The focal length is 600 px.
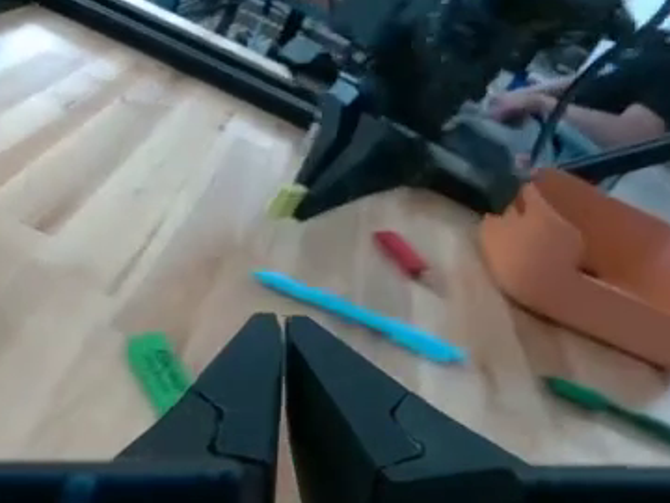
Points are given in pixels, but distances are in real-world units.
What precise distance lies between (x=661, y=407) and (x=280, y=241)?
305 millimetres

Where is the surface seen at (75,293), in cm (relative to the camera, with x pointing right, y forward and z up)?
(-12.7, 27.9, -2.1)

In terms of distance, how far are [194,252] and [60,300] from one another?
0.098 m

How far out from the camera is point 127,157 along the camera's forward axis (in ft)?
1.328

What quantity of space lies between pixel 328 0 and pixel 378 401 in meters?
1.557

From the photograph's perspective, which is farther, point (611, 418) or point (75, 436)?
point (611, 418)

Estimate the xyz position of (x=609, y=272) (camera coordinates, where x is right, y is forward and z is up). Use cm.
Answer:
(25.3, 61.4, -2.0)

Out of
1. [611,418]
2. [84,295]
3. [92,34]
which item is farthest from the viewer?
[92,34]

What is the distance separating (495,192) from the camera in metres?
0.379

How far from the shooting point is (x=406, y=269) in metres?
0.463

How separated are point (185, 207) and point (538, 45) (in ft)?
0.732

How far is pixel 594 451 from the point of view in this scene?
39.0 centimetres

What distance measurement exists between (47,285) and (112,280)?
3.5 cm

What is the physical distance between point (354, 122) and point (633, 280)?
389 mm

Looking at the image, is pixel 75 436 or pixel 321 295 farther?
pixel 321 295

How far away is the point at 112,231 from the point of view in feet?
1.084

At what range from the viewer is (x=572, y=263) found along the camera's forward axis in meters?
0.469

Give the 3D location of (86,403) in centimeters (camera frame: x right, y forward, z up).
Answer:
(-10.1, 23.4, -6.2)

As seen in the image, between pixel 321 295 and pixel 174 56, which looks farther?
pixel 174 56

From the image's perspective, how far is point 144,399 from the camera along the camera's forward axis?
0.251 meters

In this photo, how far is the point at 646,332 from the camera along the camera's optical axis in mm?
506

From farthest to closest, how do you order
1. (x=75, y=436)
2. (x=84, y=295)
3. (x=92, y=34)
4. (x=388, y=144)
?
(x=92, y=34) > (x=388, y=144) > (x=84, y=295) > (x=75, y=436)

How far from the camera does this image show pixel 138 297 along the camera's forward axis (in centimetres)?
29.9
